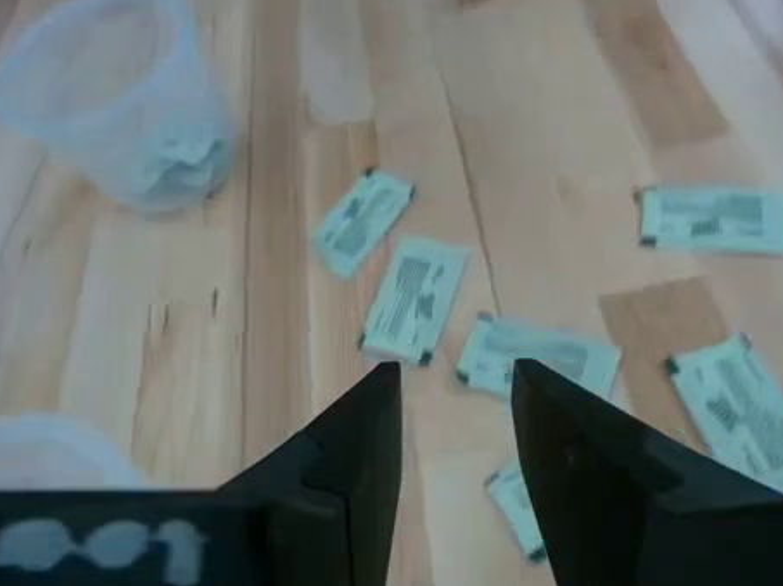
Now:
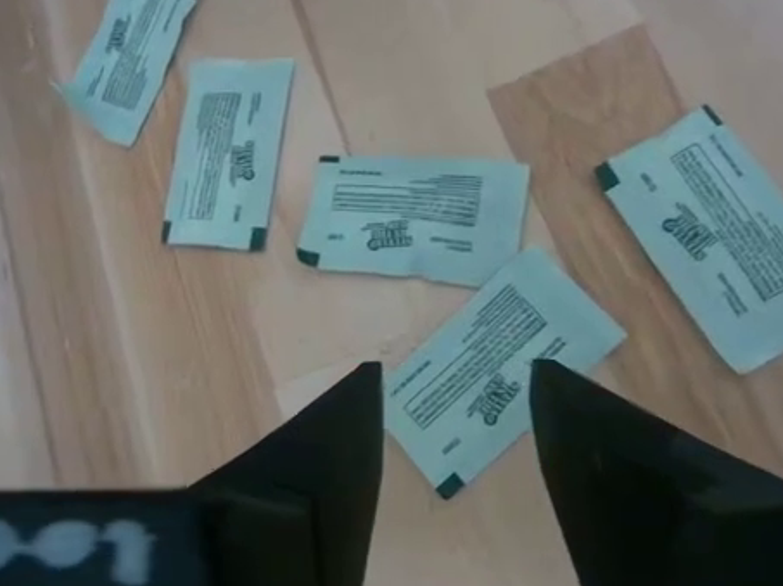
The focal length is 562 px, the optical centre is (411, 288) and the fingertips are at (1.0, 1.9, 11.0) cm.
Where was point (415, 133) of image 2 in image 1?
[546, 313]
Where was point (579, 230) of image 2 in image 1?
[651, 397]
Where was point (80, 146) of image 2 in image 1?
[310, 272]
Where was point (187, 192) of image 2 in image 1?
[382, 317]
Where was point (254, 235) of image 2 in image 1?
[424, 356]
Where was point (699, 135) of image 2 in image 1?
[735, 352]
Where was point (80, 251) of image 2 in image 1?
[295, 340]
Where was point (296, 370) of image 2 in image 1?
[438, 452]
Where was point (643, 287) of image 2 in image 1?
[690, 444]
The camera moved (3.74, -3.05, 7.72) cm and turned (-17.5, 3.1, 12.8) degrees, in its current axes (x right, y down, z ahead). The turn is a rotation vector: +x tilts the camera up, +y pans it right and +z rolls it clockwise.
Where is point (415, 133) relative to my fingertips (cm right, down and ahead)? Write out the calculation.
Match in image 1: (546, 313)
Lens distortion: small
Without the rotation = (546, 313) rotated by (17.5, -3.1, -12.8) degrees = (502, 111)
Parallax in x = 502 - 415 = 87 px
Pixels from centre = 502 - 411 = 91 px
Depth = (focal length × move right - pixels from centre × move ahead) / parallax = (562 × 3.74 - 91 × 7.72) / 87 = (2101.88 - 702.52) / 87 = 1399.36 / 87 = 16.1 cm
Right of the camera = (x - centre x) × depth / focal length = (415 - 411) × 16.1 / 562 = 0.1 cm
Down from the camera = (y - centre y) × depth / focal length = (133 - 288) × 16.1 / 562 = -4.4 cm
From the fingertips = (right, down, depth) - fingertips = (0.1, -4.4, 16.1) - (1.0, 1.9, 11.0) = (-0.9, -6.3, 5.1) cm
Between the fingers? no
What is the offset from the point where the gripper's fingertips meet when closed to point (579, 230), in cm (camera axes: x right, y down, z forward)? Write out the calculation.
Match in image 1: (651, 397)
Lens distortion: small
Without the rotation = (651, 397) rotated by (17.5, -3.1, -12.8) degrees = (615, 173)
Parallax in y = 173 - 230 = -57 px
Pixels from centre = 173 - 288 = -115 px
Depth = (focal length × move down - pixels from centre × move ahead) / parallax = (562 × (-3.05) - (-115) × 7.72) / (-57) = (-1714.1 - (-887.8)) / (-57) = -826.3 / (-57) = 14.5 cm
Right of the camera = (x - centre x) × depth / focal length = (579 - 411) × 14.5 / 562 = 4.3 cm
Down from the camera = (y - centre y) × depth / focal length = (230 - 288) × 14.5 / 562 = -1.5 cm
From the fingertips = (right, down, depth) - fingertips = (4.3, -1.5, 14.5) - (1.0, 1.9, 11.0) = (3.3, -3.4, 3.5) cm
Between the fingers? no
